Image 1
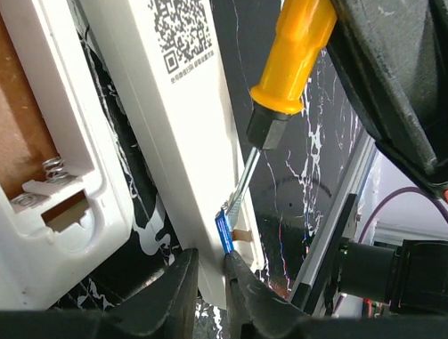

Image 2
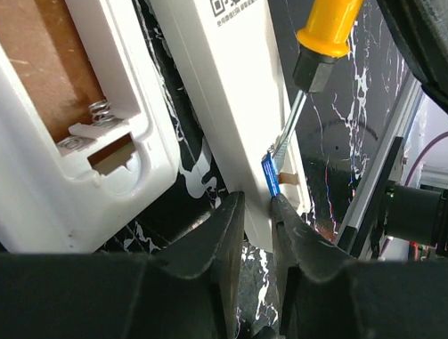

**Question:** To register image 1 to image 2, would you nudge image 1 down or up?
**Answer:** up

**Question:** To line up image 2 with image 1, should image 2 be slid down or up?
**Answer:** down

